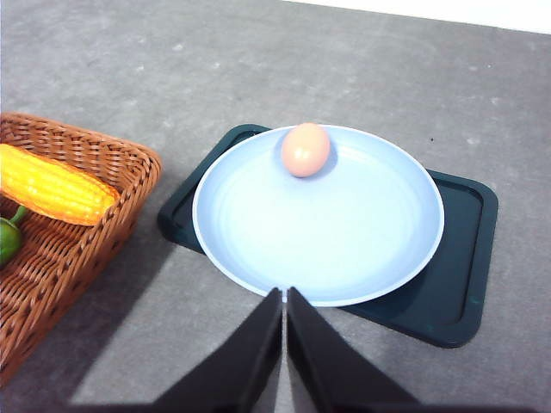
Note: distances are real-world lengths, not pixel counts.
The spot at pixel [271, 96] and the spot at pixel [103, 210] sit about 25.0 centimeters from each other.
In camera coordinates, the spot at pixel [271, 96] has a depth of 47.2 centimeters.
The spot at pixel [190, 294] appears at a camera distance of 29.9 centimeters.
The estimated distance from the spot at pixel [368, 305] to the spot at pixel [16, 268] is 27.1 centimeters.
